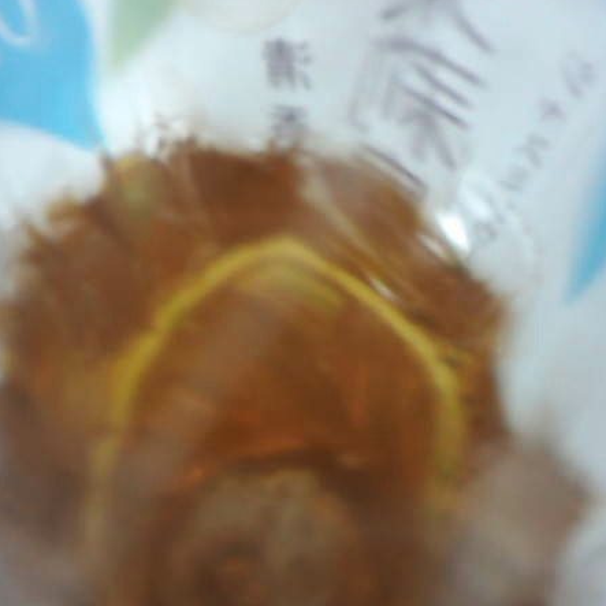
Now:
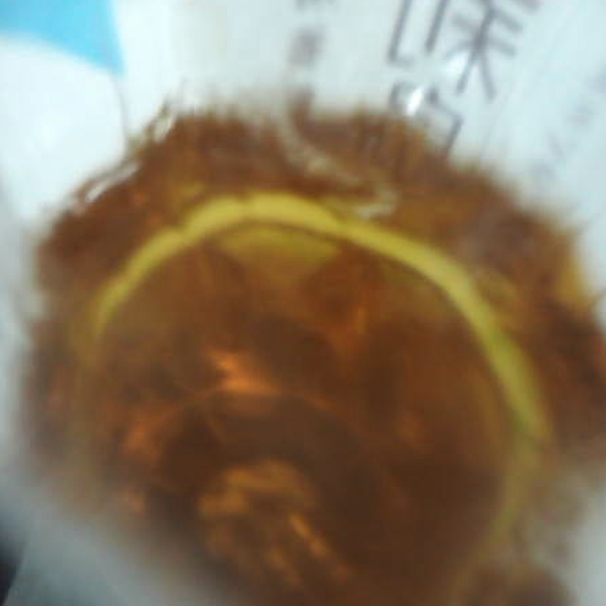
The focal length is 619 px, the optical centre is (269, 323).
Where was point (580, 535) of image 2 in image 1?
on the gripper
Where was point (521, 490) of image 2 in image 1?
on the gripper
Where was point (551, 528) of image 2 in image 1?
on the gripper
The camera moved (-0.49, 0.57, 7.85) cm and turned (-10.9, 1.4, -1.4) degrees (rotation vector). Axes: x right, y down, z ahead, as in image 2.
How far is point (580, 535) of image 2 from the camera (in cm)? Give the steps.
In image 1: it moves with the camera, so can't triangulate
Estimated depth ≈ 9.3 cm
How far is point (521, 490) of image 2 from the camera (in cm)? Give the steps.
In image 1: it moves with the camera, so can't triangulate
Estimated depth ≈ 11.0 cm
